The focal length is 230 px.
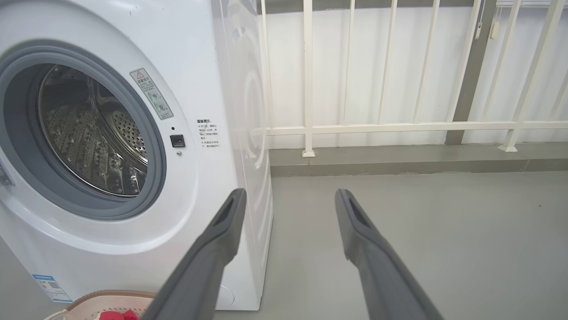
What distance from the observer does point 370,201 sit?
99.5 cm

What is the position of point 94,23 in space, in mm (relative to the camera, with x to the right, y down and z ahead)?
(-268, -193, 318)

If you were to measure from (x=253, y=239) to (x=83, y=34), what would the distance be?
1.483 feet

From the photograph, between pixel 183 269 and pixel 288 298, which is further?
pixel 288 298

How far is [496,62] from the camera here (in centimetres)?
121.9

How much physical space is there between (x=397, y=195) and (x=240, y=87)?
906 mm

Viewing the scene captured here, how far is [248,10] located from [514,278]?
0.973 metres

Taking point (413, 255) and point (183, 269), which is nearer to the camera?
point (183, 269)

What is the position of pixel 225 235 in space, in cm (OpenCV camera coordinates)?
(-2.1, 2.6, 7.7)

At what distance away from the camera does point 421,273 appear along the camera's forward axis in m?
0.619

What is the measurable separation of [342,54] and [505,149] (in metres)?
1.093

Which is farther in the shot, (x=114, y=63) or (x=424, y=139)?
(x=424, y=139)

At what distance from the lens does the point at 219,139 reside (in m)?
0.361

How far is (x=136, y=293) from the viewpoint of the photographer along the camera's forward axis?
1.530 ft

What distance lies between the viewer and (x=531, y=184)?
1.016 m

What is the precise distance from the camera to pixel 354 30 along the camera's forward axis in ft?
3.829

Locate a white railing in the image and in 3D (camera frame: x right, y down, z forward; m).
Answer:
[380,127], at (0.536, -0.184, 1.273)

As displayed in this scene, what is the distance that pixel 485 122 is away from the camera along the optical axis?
4.204 feet
